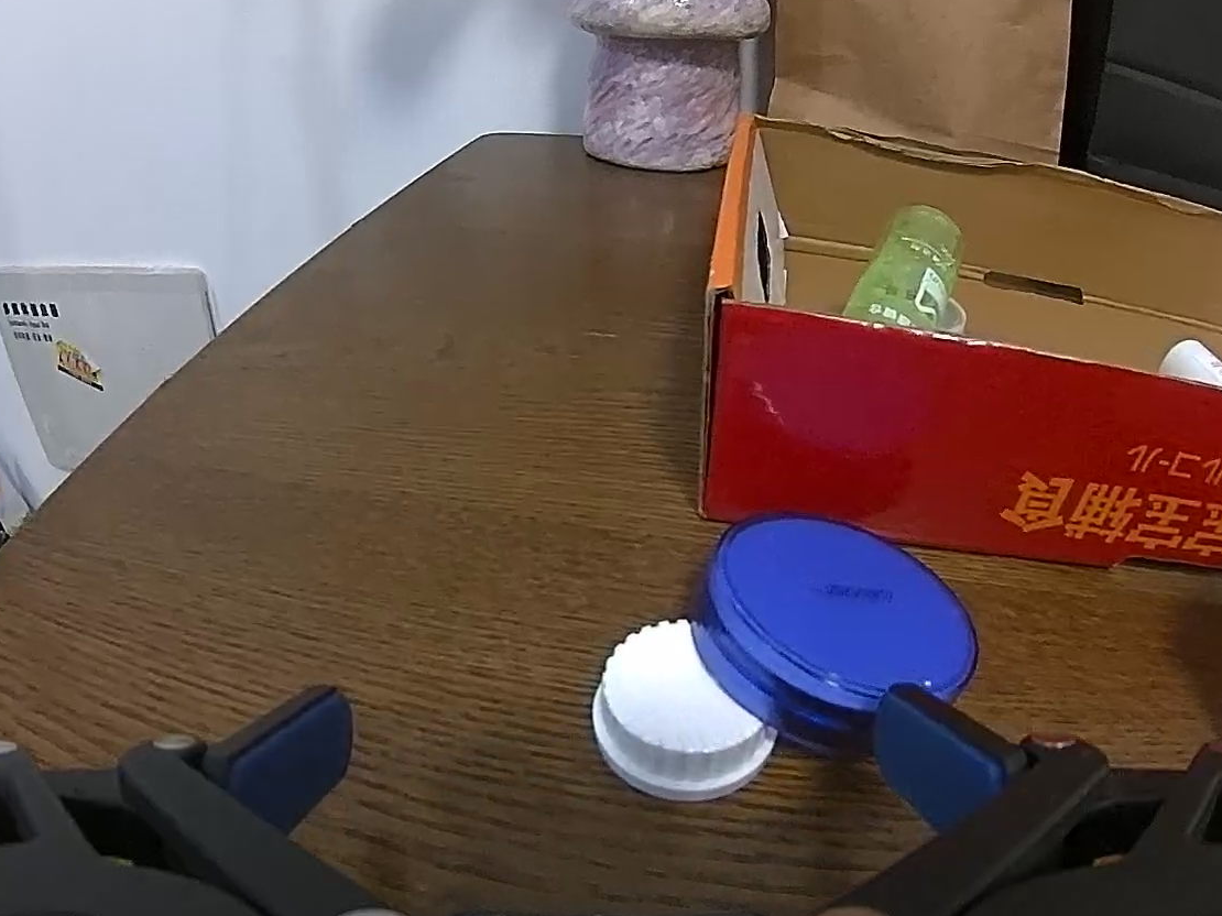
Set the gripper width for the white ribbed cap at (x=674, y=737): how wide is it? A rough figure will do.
I'd put it at 4 cm.
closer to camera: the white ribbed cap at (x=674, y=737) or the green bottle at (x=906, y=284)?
The white ribbed cap sits closer.
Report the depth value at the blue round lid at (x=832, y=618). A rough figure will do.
Around 17 cm.
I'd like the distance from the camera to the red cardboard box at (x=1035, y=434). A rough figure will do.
The red cardboard box at (x=1035, y=434) sits about 19 cm away.
